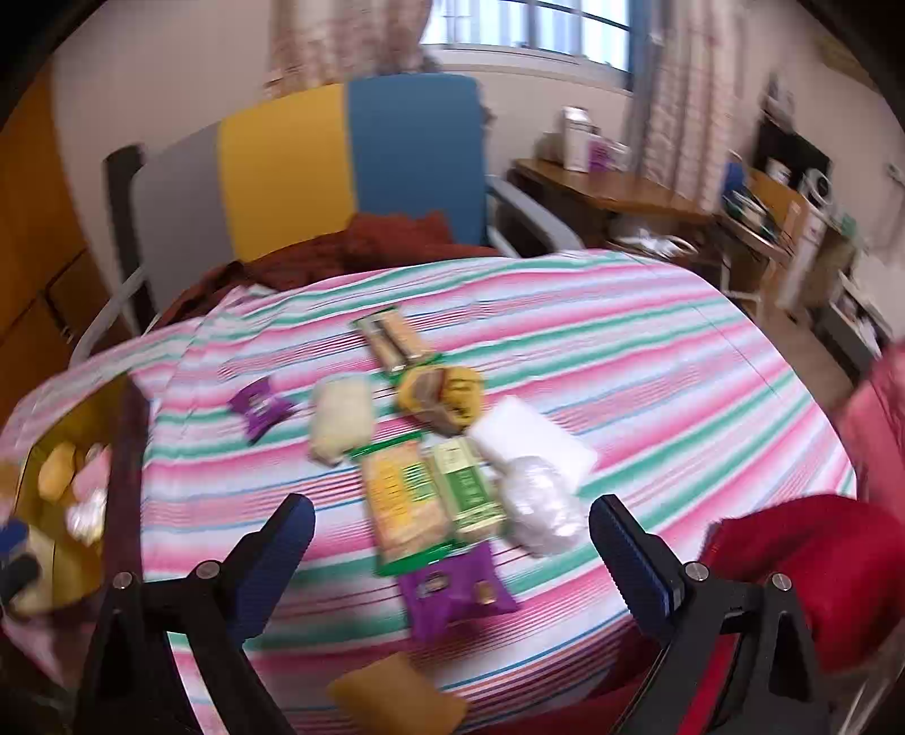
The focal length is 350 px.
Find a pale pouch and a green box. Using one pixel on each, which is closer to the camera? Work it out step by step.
Pale pouch: pixel (343, 419), depth ≈ 28.6 cm
Green box: pixel (467, 489), depth ≈ 24.2 cm
Comparison: 24.2 < 28.6
Answer: green box
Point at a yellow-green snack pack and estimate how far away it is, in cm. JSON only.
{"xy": [405, 504], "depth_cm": 23.9}
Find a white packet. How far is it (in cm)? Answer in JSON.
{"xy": [532, 439], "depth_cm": 28.2}
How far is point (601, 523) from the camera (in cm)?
9.6
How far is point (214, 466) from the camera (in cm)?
27.7
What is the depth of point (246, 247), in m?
0.79
